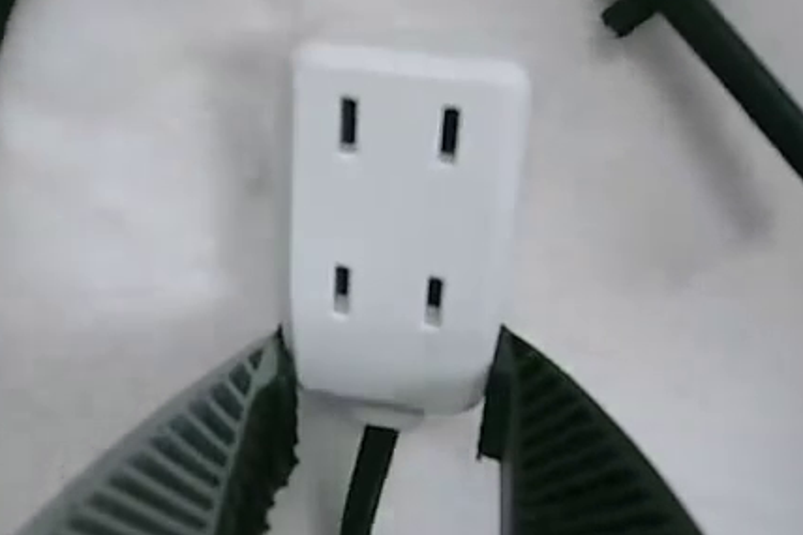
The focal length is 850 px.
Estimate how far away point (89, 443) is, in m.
0.142
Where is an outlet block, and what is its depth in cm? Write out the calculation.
Location: (408, 209)
Edge pixels: (287, 219), (511, 242)
Size in pixels = √((511 − 287)² + (242 − 219)²) = 225 px
Real size ≈ 2.7 cm
Distance from the camera = focal length × real size / size in pixels = 850 × 2.7 / 225 = 10.2 cm
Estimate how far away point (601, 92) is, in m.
0.118
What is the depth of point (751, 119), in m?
0.106
